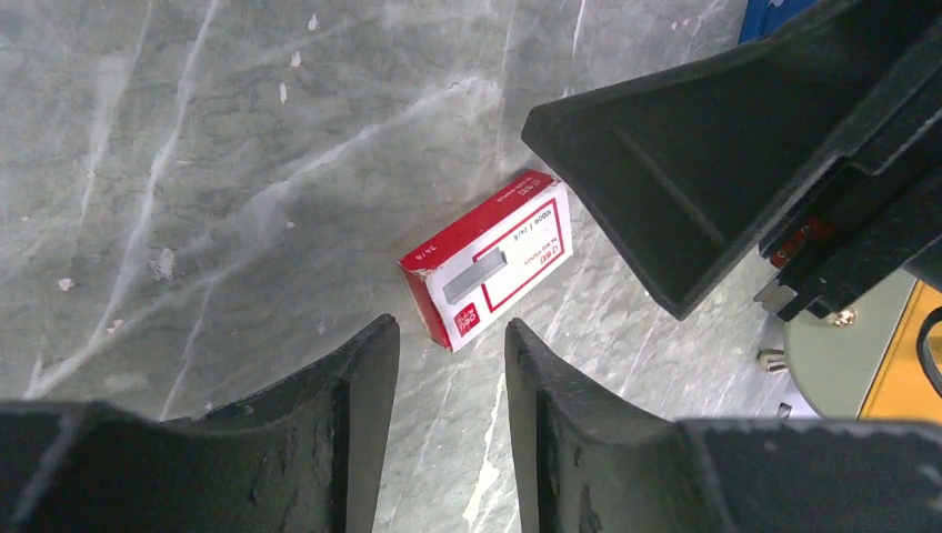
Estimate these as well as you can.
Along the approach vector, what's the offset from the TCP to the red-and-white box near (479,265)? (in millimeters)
27
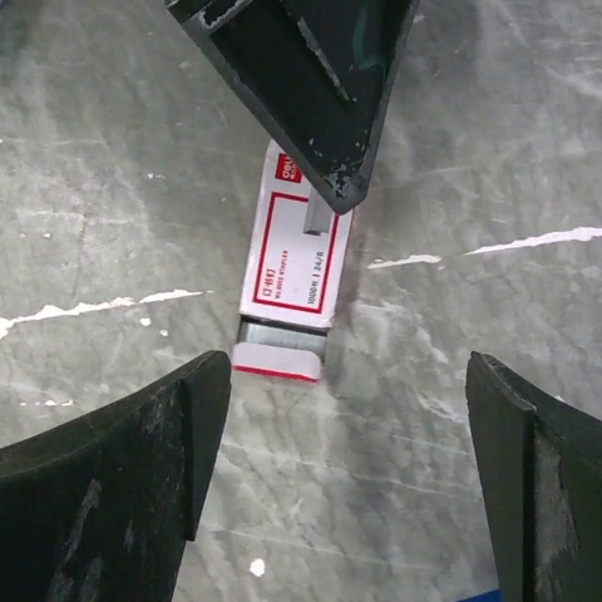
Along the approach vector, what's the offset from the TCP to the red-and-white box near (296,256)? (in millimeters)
65
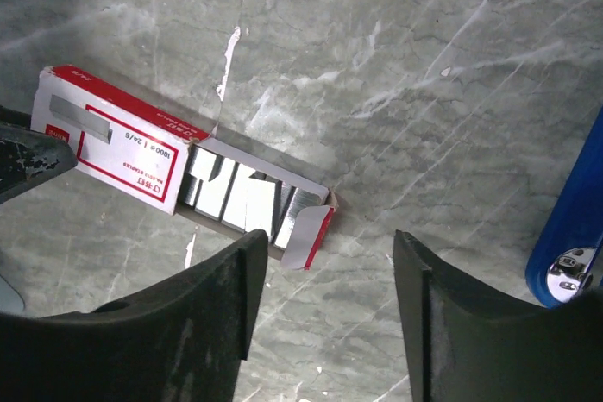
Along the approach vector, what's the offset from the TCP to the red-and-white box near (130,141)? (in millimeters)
35
